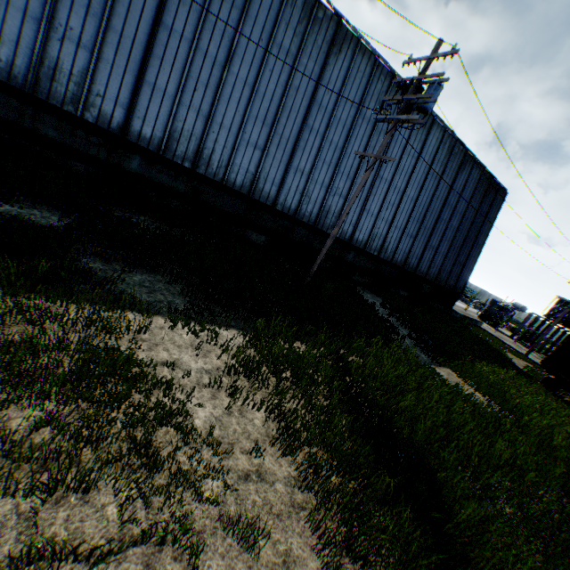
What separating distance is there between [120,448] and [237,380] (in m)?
1.95

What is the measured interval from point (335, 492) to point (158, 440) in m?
2.63

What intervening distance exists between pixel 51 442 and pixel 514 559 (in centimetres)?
643

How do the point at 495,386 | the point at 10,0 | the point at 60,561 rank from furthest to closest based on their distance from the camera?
1. the point at 495,386
2. the point at 10,0
3. the point at 60,561

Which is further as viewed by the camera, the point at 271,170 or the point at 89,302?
the point at 271,170

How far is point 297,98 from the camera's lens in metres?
14.2

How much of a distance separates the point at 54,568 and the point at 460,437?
7.44m

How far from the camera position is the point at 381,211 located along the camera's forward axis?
1877 cm

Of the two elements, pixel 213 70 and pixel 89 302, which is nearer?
pixel 89 302

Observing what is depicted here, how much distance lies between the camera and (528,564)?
12.7 ft

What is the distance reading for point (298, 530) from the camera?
3461mm

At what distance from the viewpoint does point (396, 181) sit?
61.2ft

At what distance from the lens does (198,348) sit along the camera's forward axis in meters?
5.27

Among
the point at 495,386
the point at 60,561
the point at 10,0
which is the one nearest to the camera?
the point at 60,561

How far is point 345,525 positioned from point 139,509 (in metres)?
2.54

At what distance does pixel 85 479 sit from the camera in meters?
2.77

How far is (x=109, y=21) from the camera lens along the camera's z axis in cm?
1030

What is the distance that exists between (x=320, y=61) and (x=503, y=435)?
17116 mm

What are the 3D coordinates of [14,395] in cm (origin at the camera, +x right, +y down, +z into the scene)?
(-297, 122, 313)

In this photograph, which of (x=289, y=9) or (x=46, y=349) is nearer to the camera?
(x=46, y=349)

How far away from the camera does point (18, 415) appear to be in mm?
3150

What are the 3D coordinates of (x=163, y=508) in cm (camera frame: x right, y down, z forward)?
(-129, 236, 302)

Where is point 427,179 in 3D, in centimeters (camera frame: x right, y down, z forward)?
(984, -731, 1973)
